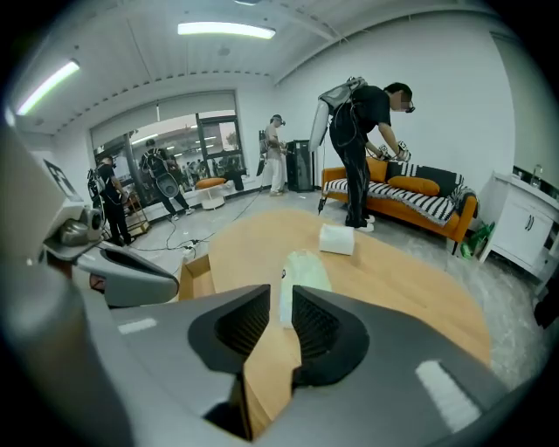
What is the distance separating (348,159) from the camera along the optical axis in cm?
86.3

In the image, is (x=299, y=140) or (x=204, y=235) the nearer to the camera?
(x=204, y=235)

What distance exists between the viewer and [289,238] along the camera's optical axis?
449 mm

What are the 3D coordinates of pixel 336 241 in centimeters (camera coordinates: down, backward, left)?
(5.3, -34.2, -14.9)

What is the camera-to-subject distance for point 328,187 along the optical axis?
5.160 ft

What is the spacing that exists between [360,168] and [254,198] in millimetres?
2036

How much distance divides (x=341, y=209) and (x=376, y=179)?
575 millimetres

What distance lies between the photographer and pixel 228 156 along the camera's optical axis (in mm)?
2708

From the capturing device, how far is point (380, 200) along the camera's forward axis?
107.9 centimetres

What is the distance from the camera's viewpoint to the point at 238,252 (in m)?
0.41

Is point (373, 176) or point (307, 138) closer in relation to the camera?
point (373, 176)

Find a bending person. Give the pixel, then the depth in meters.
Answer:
[362,147], 0.790 meters

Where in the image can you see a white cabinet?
[524,231]

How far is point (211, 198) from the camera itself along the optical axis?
2.24 metres

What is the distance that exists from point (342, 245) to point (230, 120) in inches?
132.28

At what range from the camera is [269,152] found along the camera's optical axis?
82.63 inches

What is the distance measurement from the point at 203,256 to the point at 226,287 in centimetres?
28.6

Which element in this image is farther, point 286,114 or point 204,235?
point 286,114

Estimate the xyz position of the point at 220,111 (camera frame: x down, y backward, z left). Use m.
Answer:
(-2.387, -2.196, 1.323)
